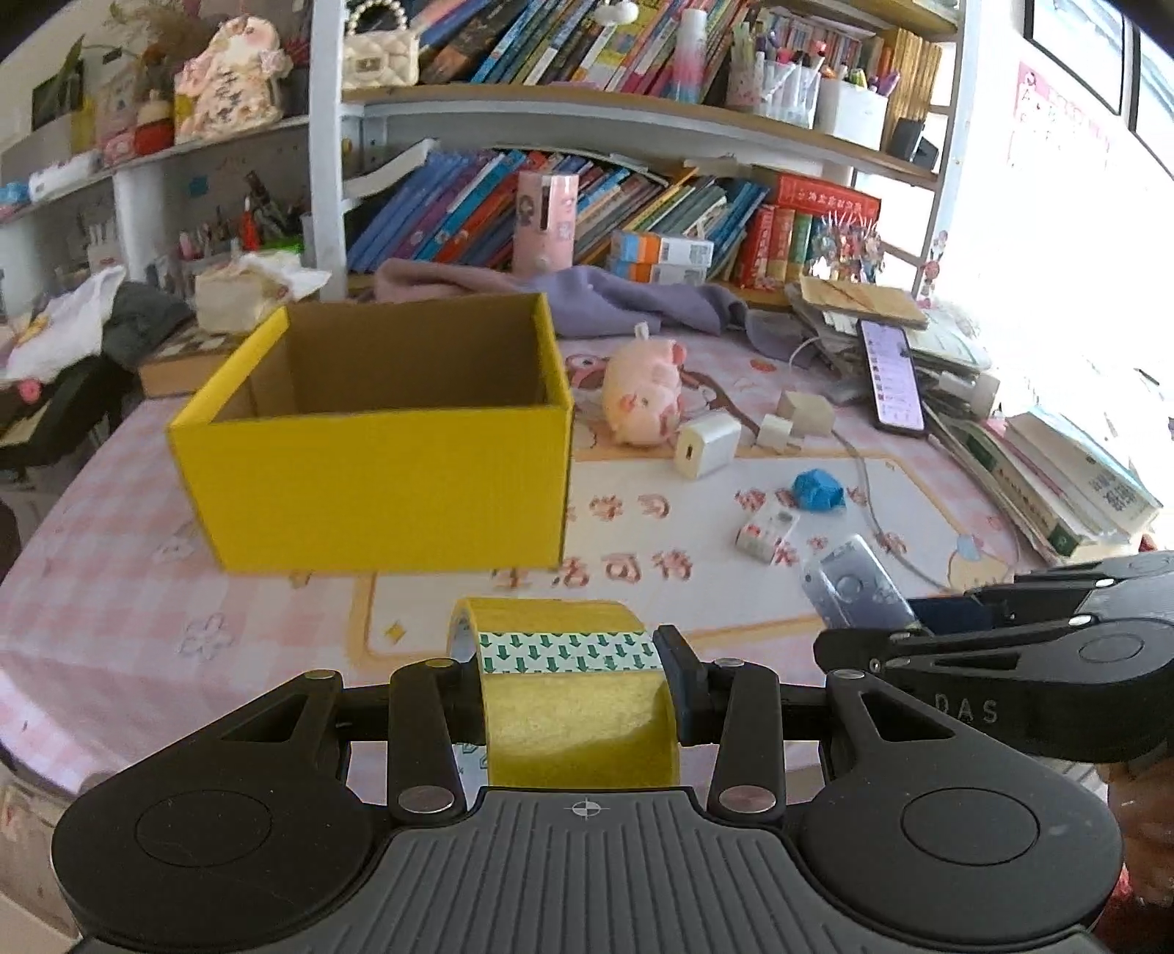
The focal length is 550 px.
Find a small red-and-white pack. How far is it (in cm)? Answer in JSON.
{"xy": [766, 530], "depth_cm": 37.8}
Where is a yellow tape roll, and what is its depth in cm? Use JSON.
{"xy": [572, 697], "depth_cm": 10.1}
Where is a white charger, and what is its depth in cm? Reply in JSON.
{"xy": [704, 443], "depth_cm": 41.8}
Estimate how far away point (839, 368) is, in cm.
67.1
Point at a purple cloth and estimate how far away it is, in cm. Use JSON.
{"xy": [587, 293], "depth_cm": 63.9}
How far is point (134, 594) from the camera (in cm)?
28.0
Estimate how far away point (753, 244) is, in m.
0.773
